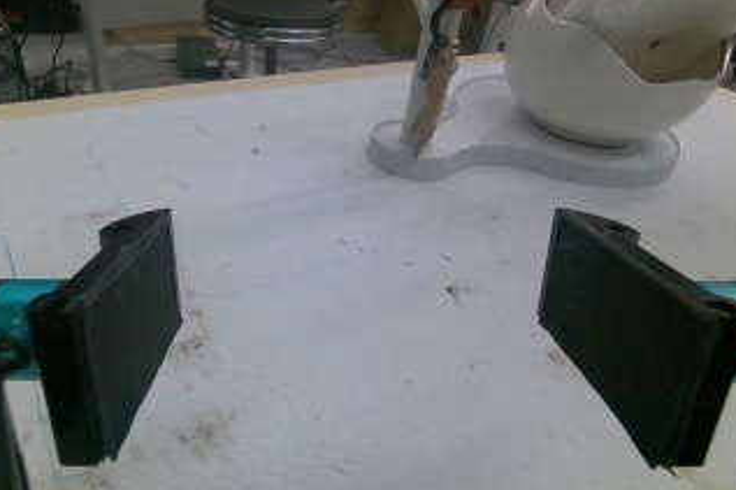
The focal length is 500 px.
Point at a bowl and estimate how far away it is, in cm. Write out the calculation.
Pixel: (623, 70)
Endpoints: (519, 11), (689, 117)
Apparent span = √((689 - 519)² + (117 - 11)²) = 200 px
Real span ≈ 12.7 cm
Depth = focal length · real span / apparent span = 500 · 12.7 / 200 = 31.8 cm
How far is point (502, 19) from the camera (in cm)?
233.1
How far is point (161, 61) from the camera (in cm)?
217.4
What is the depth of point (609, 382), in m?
0.085
